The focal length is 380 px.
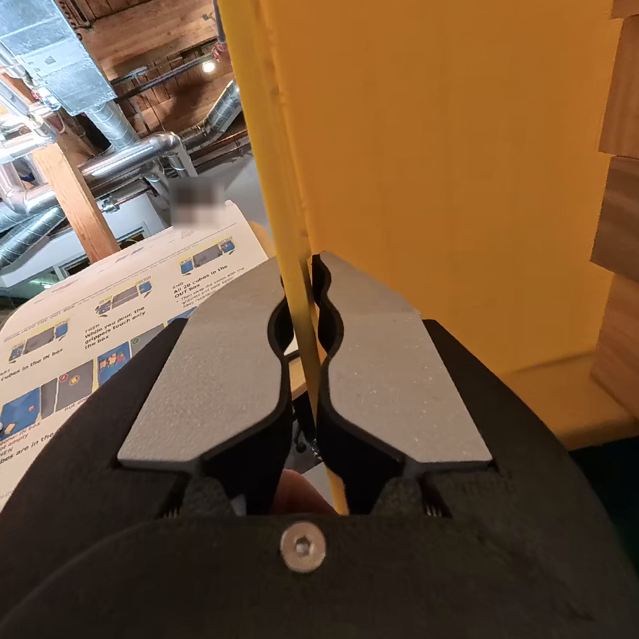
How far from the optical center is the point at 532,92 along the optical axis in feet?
0.554

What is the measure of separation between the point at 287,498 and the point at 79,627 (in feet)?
0.213

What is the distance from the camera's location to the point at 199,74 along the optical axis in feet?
11.768

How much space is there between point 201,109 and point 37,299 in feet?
13.789

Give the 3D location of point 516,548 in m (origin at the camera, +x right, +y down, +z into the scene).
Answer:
(0.027, 0.031, 0.057)

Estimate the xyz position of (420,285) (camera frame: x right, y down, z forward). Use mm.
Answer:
(54, -21, 207)

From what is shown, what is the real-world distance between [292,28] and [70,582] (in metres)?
0.180

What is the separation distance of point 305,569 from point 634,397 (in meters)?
0.207

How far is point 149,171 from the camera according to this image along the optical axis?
3.015 m

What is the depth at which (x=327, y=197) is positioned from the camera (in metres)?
0.177

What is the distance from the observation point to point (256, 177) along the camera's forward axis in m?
4.540

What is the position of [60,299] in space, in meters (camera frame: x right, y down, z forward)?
(-0.282, -0.025, 0.395)

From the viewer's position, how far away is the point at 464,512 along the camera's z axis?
0.060m

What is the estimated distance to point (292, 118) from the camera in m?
0.159

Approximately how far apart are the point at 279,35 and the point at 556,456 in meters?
0.168

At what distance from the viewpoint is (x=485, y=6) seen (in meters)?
0.149

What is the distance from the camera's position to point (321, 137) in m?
0.165

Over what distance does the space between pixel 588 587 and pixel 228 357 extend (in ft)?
0.223
